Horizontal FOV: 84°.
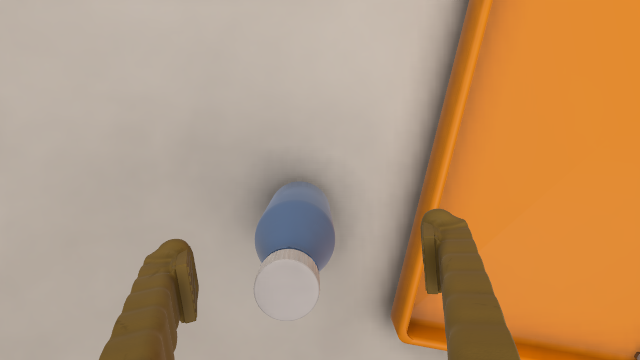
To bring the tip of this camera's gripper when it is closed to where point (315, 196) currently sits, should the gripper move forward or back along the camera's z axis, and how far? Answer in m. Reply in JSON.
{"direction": "forward", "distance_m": 0.067}

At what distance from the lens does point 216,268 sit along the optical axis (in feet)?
1.204

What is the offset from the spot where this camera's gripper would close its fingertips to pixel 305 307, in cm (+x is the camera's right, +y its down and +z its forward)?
(0.0, 1.8, -4.6)

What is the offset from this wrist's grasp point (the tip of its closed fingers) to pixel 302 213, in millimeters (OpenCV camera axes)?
(-5, -24, 15)

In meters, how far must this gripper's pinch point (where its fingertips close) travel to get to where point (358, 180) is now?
0.143

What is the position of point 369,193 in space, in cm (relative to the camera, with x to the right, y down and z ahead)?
(5.0, 1.4, 35.8)

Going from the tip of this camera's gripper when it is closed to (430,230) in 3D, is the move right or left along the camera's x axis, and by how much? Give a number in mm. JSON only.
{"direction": "right", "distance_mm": 68}

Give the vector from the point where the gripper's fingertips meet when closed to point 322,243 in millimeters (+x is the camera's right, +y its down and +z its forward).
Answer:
(9, -6, 5)

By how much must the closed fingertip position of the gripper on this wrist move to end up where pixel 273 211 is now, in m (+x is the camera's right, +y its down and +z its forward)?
(-0.026, -0.025, 0.023)

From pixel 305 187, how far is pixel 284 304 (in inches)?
5.82

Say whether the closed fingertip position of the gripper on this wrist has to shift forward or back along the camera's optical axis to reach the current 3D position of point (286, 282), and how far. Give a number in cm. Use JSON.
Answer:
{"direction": "back", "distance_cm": 4.8}

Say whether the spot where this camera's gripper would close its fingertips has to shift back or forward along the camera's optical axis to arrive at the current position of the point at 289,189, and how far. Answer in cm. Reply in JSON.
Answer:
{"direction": "forward", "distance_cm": 8.0}

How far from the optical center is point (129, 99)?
341 mm

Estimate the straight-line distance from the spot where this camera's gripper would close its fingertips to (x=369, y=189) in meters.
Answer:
0.146

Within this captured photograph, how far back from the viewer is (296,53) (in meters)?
0.337

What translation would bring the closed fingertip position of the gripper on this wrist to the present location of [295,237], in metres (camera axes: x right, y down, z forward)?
(-0.008, -0.012, -0.011)

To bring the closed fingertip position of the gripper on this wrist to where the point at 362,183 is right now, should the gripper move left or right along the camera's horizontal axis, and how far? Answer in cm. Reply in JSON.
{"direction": "right", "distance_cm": 4.9}

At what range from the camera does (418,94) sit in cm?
34.5

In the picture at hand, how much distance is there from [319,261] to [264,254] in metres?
0.035

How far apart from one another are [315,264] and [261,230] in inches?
2.50
